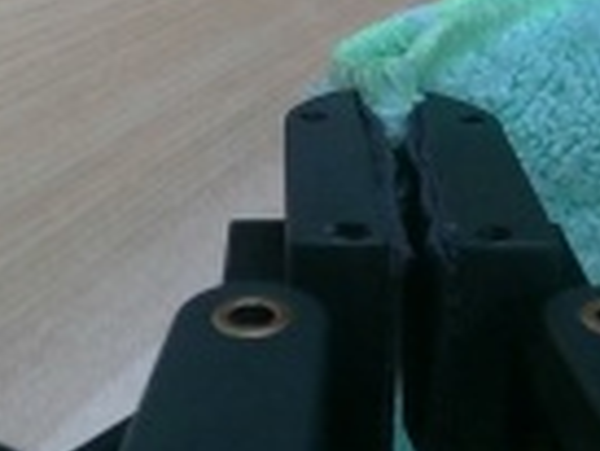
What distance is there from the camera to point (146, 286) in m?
0.19

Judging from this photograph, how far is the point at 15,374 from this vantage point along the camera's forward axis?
17.6 centimetres

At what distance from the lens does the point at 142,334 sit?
0.18 metres

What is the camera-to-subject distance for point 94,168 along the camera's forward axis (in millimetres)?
206

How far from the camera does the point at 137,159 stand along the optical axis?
0.21m

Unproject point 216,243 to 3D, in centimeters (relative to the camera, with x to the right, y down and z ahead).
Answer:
(-1.7, 0.3, 19.8)

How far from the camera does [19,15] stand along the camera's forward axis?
0.23m

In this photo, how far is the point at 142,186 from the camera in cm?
20.4

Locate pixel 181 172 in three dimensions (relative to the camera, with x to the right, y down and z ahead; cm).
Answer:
(-2.6, -1.2, 20.7)

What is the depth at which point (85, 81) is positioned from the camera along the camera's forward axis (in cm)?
22.0

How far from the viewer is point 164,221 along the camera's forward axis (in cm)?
20.0

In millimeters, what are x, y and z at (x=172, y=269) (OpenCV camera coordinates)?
(-25, 9, 193)
